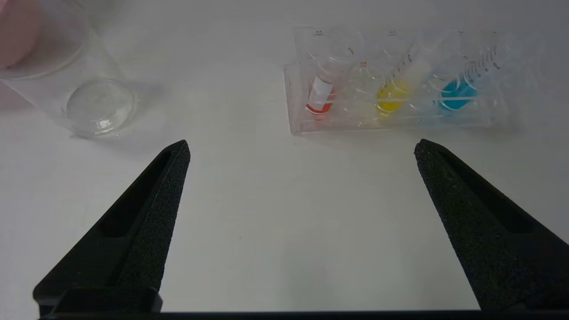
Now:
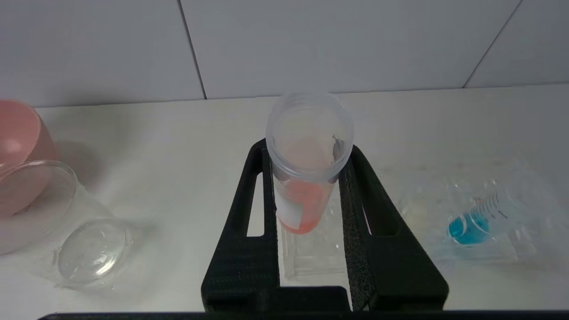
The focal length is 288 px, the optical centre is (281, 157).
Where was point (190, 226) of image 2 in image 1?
[195, 88]
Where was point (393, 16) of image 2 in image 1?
out of view
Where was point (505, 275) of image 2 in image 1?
[478, 138]
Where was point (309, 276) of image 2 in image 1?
[311, 133]
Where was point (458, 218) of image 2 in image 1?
[453, 80]
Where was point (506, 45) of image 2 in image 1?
out of view
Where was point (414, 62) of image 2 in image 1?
out of view
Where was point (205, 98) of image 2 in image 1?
out of view
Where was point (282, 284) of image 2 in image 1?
[286, 139]
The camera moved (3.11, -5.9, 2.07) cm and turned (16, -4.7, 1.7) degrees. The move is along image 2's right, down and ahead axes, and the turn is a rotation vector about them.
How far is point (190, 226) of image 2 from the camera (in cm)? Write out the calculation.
Same point in image 1: (195, 88)
Lens distortion: small
With the camera's turn undone = (195, 88) rotated by (-16, 4.7, -1.7) degrees = (221, 172)
Shift in y = 172 - 226 = -54 px
Pixels from centre = 172 - 157 = 15 px
Depth = (focal length × move down - pixels from centre × move ahead) / shift = (288 × (-5.9) - 15 × 2.07) / (-54) = (-1699.2 - 31.05) / (-54) = -1730.25 / (-54) = 32.0 cm
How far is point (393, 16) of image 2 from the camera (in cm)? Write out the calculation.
Same point in image 1: out of view, so can't triangulate
Depth by eye ≈ 34.4 cm
